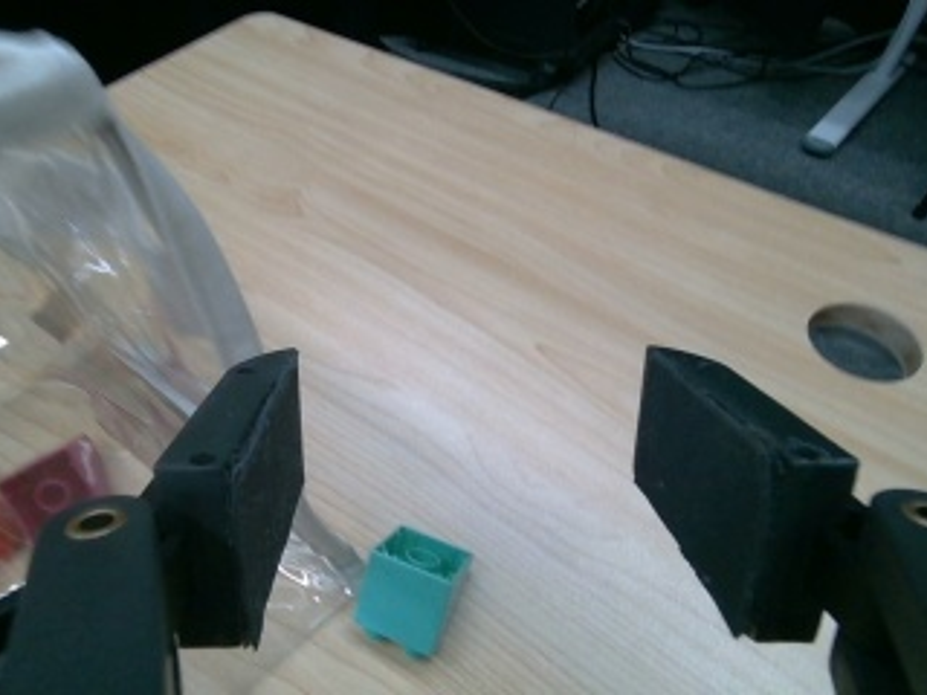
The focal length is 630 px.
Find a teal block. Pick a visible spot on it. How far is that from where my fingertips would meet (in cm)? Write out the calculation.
Where the fingertips would meet: at (465, 384), depth ≈ 11.2 cm
Teal block: at (418, 566), depth ≈ 23.0 cm
Forward = object depth - fingertip depth = 23.0 - 11.2 = 11.8 cm
Right of the fingertips ≈ -0.8 cm
Down from the fingertips ≈ 7.3 cm
Total distance = √(forward² + right² + down²) = √(11.8² + (-0.8)² + 7.3²) = 13.9 cm
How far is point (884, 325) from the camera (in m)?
0.314
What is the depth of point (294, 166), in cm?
42.3
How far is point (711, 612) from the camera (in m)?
0.232
